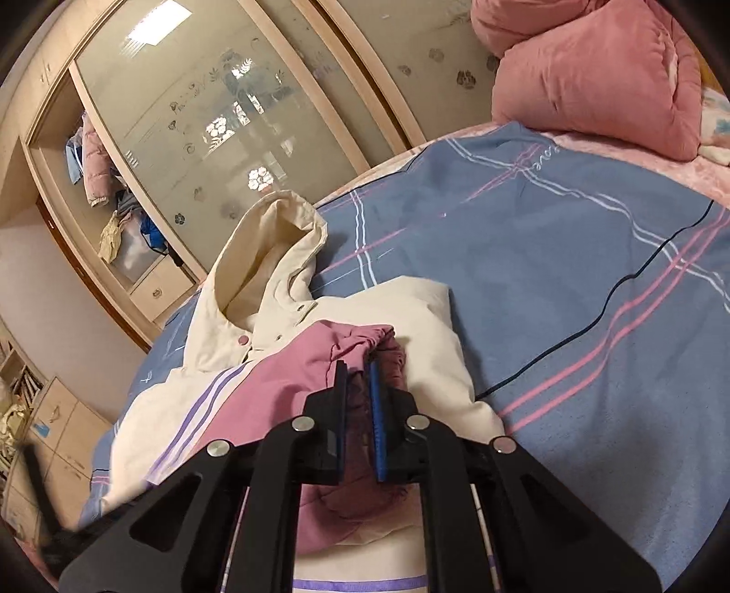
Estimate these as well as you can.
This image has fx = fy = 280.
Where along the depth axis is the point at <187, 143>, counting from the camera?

Roughly 771 mm.

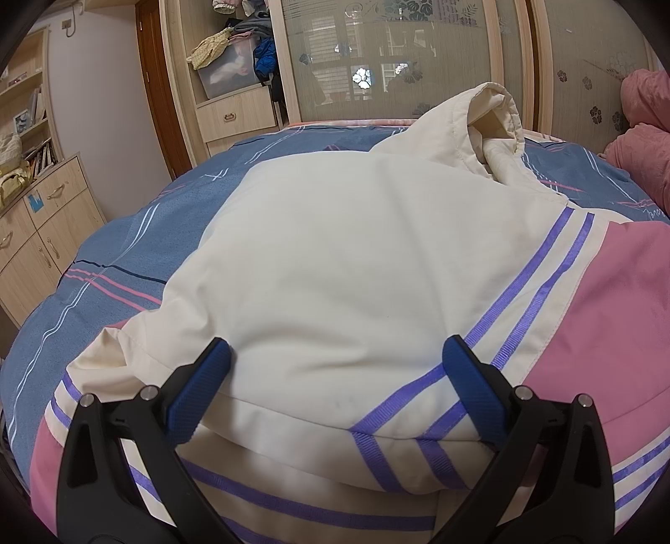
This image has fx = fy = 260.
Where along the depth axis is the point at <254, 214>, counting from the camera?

Roughly 141 mm.

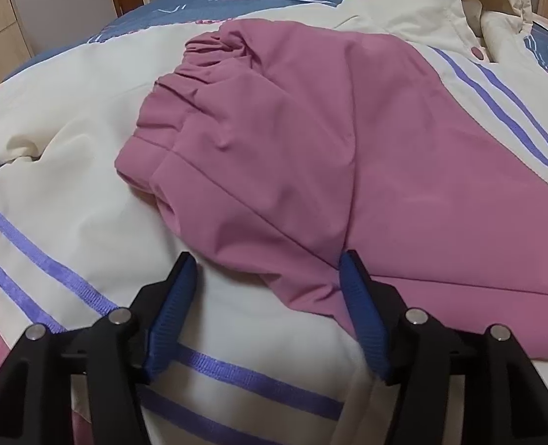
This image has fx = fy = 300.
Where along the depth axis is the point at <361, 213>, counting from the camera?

Roughly 114 mm.

